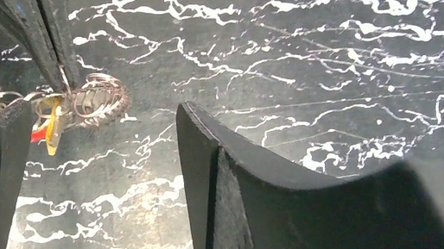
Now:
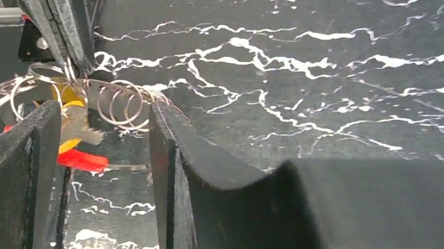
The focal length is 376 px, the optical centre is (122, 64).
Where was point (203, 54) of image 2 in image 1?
[120, 5]
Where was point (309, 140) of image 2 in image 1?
[224, 81]
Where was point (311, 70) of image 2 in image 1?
[220, 16]
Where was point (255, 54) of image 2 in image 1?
[170, 3]
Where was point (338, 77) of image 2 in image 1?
[243, 22]
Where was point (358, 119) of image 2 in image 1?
[262, 58]
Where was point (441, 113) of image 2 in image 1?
[321, 48]
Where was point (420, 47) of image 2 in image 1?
out of view
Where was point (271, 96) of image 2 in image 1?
[188, 43]
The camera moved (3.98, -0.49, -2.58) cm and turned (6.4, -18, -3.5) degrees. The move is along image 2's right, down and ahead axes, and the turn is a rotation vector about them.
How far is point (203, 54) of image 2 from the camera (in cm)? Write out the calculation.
Match in image 1: (120, 5)
Lens distortion: small
Without the rotation = (120, 5) rotated by (-6.4, 18, 3.5) degrees = (244, 50)
Disparity in x = 244 - 203 = 41 px
Pixels from centre = 244 - 122 = 122 px
Depth = (focal length * move right - pixels from centre * move ahead) / disparity = (376 * 3.98 - 122 * (-2.58)) / 41 = (1496.48 - (-314.76)) / 41 = 1811.24 / 41 = 44.2 cm
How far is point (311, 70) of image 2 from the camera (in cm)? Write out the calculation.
Match in image 1: (220, 16)
Lens distortion: small
Without the rotation = (220, 16) rotated by (-6.4, 18, 3.5) degrees = (363, 66)
Disparity in x = 363 - 311 = 52 px
Pixels from centre = 363 - 122 = 241 px
Depth = (focal length * move right - pixels from centre * move ahead) / disparity = (376 * 3.98 - 241 * (-2.58)) / 52 = (1496.48 - (-621.78)) / 52 = 2118.26 / 52 = 40.7 cm
